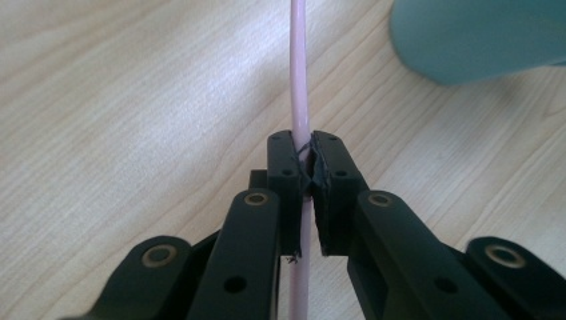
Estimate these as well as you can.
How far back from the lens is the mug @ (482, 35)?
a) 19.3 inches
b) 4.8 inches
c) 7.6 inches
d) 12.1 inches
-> b) 4.8 inches
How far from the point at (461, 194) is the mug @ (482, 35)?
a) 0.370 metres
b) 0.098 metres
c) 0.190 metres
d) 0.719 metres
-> b) 0.098 metres
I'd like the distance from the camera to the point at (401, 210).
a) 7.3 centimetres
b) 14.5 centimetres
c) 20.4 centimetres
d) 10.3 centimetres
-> a) 7.3 centimetres
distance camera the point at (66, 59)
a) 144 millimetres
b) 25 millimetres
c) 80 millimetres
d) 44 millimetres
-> a) 144 millimetres
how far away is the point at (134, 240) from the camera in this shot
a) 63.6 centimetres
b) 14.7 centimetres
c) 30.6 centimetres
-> b) 14.7 centimetres
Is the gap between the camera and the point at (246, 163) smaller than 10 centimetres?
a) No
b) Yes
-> a) No
